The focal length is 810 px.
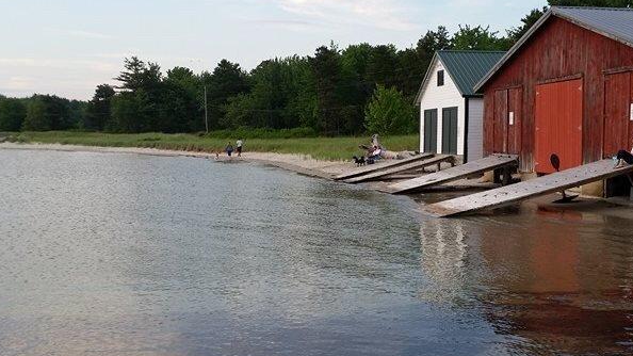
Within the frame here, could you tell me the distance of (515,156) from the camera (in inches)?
987

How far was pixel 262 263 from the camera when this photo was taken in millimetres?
11163

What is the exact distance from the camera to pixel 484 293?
8.76m

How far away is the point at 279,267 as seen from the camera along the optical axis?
35.7ft

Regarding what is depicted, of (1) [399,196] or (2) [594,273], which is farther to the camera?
(1) [399,196]

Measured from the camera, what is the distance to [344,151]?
1890 inches

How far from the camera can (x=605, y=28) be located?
19.7 m

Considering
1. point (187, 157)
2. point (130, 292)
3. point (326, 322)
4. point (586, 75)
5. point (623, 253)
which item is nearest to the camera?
point (326, 322)

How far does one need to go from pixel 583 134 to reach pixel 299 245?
37.0ft

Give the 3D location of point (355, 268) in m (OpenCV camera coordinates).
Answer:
(0.52, 1.20, 10.69)

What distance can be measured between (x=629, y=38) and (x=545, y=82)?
16.6 ft

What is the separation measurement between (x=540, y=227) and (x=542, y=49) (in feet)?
33.7

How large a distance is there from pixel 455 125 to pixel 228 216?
18112 mm

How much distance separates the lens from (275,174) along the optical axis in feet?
118

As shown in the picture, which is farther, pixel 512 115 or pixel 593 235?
pixel 512 115

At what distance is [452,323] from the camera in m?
7.37

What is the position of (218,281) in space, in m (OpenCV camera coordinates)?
(-1.17, 1.25, 9.78)

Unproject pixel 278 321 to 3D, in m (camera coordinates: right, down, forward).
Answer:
(-0.36, 1.36, 7.66)

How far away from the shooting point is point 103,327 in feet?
24.8

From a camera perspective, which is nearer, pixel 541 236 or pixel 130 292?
pixel 130 292

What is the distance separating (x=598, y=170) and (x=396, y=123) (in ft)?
173

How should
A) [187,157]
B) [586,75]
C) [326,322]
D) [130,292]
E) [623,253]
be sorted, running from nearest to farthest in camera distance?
1. [326,322]
2. [130,292]
3. [623,253]
4. [586,75]
5. [187,157]

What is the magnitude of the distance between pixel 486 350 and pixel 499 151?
21.0 metres
